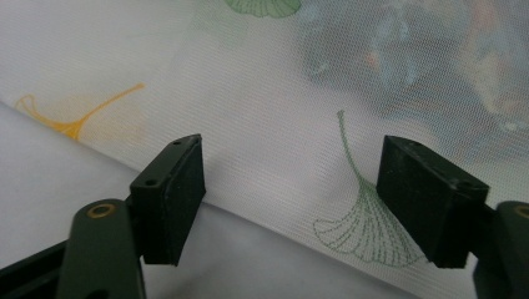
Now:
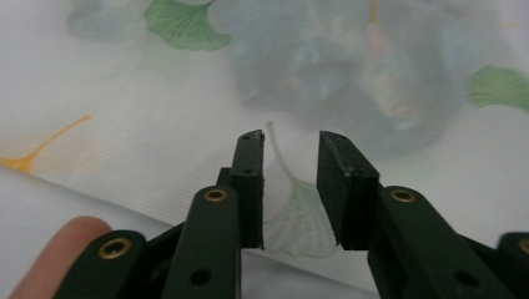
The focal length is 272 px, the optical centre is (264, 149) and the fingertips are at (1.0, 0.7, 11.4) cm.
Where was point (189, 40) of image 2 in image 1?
[253, 3]
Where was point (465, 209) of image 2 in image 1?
out of view
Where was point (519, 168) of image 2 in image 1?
out of view
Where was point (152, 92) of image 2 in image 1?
[207, 59]
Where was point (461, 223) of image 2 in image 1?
out of view
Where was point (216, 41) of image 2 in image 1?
[285, 6]
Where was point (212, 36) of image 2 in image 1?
[281, 0]
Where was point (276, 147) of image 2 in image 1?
[345, 140]
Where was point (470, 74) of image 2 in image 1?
out of view
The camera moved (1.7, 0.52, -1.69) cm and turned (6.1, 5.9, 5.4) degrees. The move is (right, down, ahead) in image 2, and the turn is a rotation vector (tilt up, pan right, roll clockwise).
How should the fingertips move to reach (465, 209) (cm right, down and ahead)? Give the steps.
In image 1: out of view, so can't triangulate
Depth by eye ≈ 12.9 cm
Right of the camera ≈ 9.7 cm
Down from the camera ≈ 2.9 cm
From the fingertips = (right, down, depth) - fingertips = (9.7, 2.9, 12.9) - (1.0, 0.7, 11.4) = (8.7, 2.2, 1.5) cm
Would closing now pinch that exact spot? no
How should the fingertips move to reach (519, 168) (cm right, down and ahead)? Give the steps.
In image 1: out of view, so can't triangulate
Depth by eye ≈ 14.2 cm
Right of the camera ≈ 13.5 cm
Down from the camera ≈ 1.0 cm
From the fingertips = (right, down, depth) - fingertips = (13.5, 1.0, 14.2) - (1.0, 0.7, 11.4) = (12.5, 0.3, 2.8) cm
Would closing now pinch that exact spot? no
